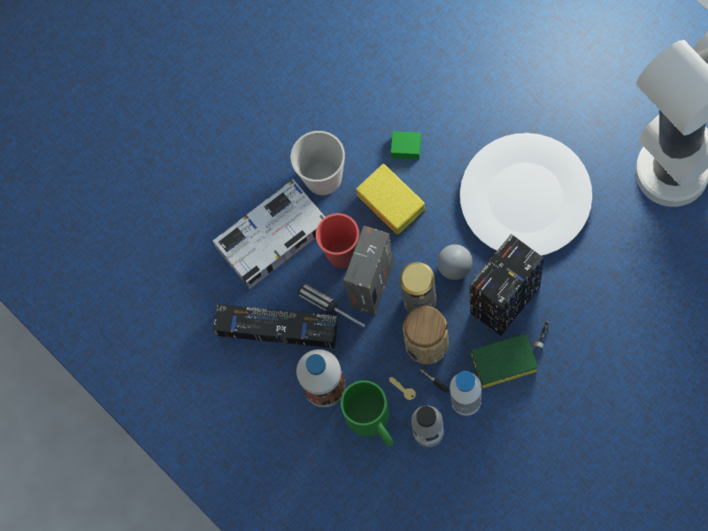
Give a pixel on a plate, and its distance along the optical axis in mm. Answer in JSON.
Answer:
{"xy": [526, 192], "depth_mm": 2695}

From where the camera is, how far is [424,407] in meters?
2.475

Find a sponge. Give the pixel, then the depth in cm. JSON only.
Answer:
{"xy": [504, 360], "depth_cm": 259.1}

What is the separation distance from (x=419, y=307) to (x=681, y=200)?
47.0 cm

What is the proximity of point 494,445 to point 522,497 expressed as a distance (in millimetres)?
93

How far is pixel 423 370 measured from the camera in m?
2.615

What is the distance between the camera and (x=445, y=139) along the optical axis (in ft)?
8.980

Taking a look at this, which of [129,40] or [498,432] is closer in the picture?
[498,432]

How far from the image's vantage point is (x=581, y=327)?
262.5 cm

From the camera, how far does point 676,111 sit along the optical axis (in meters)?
2.265

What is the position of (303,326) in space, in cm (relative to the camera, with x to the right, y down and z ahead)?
(-8.0, 9.7, 262.0)

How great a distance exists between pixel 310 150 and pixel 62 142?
0.433m

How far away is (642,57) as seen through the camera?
275.5 centimetres

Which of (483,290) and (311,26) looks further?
(311,26)

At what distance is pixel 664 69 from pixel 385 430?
0.697 meters

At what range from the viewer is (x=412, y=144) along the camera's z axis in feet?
8.897

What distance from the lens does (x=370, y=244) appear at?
2.530 m

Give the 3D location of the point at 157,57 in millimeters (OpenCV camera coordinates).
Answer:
(-336, -358, 2820)

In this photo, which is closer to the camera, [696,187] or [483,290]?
[483,290]
